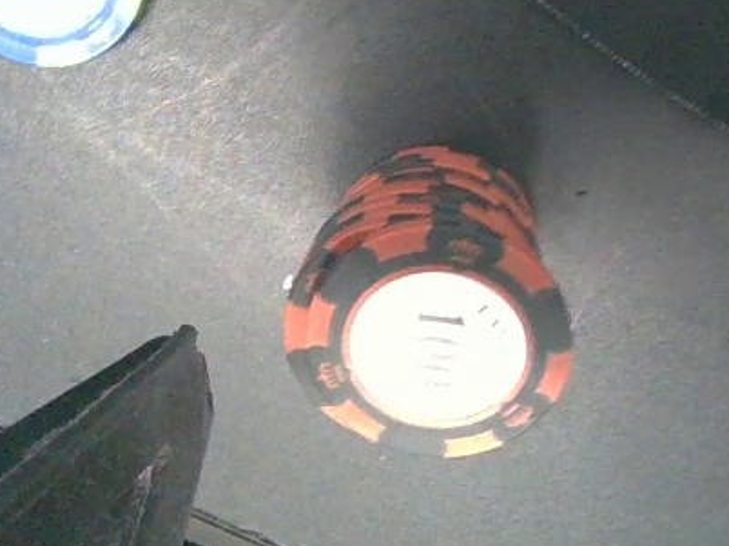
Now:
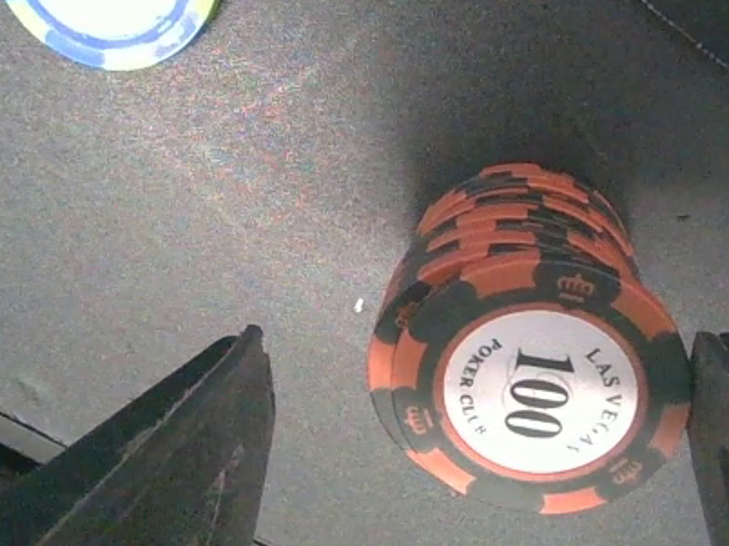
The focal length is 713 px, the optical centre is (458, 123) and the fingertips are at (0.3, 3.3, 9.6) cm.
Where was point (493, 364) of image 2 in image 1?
[395, 322]
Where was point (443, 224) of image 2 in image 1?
[354, 200]
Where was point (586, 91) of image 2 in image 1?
[488, 79]
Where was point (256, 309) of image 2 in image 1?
[191, 290]
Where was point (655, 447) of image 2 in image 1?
[542, 392]
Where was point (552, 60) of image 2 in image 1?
[456, 51]
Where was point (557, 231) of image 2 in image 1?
[453, 203]
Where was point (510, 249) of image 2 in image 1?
[407, 218]
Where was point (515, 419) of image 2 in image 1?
[417, 373]
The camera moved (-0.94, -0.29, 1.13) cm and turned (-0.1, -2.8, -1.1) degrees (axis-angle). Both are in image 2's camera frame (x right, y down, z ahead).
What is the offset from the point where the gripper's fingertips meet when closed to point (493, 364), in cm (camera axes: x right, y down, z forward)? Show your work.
Same point in image 1: (395, 322)
Lens distortion: small
Corrected for the turn = (395, 322) rotated by (0.1, 2.8, 1.1) degrees = (426, 319)
Parallax in x = 426 − 493 = -67 px
Pixels from centre = 426 − 458 = -32 px
Depth = (focal length × move right − pixels from centre × move ahead) ÷ parallax = (713 × (-0.94) − (-32) × 1.13) ÷ (-67) = (-670.22 − (-36.16)) ÷ (-67) = -634.06 ÷ (-67) = 9.5 cm
Right of the camera = (x − centre x) × depth ÷ focal length = (493 − 458) × 9.5 ÷ 713 = 0.5 cm
Down from the camera = (y − centre y) × depth ÷ focal length = (364 − 123) × 9.5 ÷ 713 = 3.2 cm
From the fingertips = (right, down, depth) − fingertips = (0.5, 3.2, 9.5) − (0.3, 3.3, 9.6) = (0.2, -0.1, -0.1) cm
Would the fingertips close on that exact spot? yes
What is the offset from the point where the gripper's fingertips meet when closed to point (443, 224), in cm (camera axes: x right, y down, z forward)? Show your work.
Same point in image 1: (354, 200)
Lens distortion: small
Corrected for the turn = (354, 200) rotated by (0.1, 2.8, 1.1) degrees = (388, 197)
Parallax in x = 388 − 443 = -55 px
Pixels from centre = 388 − 458 = -70 px
Depth = (focal length × move right − pixels from centre × move ahead) ÷ parallax = (713 × (-0.94) − (-70) × 1.13) ÷ (-55) = (-670.22 − (-79.1)) ÷ (-55) = -591.12 ÷ (-55) = 10.7 cm
Right of the camera = (x − centre x) × depth ÷ focal length = (443 − 458) × 10.7 ÷ 713 = -0.2 cm
Down from the camera = (y − centre y) × depth ÷ focal length = (224 − 123) × 10.7 ÷ 713 = 1.5 cm
From the fingertips = (right, down, depth) − fingertips = (-0.2, 1.5, 10.7) − (0.3, 3.3, 9.6) = (-0.5, -1.8, 1.1) cm
Would the fingertips close on that exact spot? no
